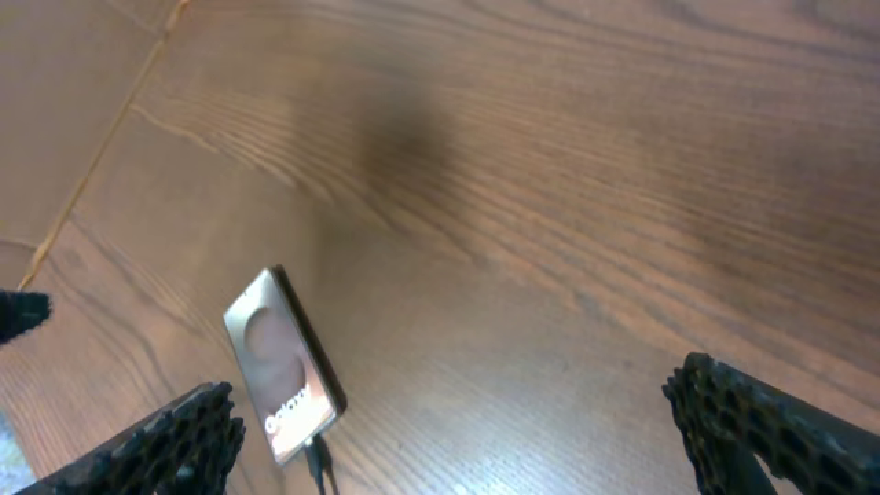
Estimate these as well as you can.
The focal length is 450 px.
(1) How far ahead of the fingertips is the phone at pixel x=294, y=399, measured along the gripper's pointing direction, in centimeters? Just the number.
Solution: 21
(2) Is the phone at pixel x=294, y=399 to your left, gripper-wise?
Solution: Yes
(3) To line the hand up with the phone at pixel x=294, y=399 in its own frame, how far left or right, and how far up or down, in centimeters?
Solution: left: 12, down: 20
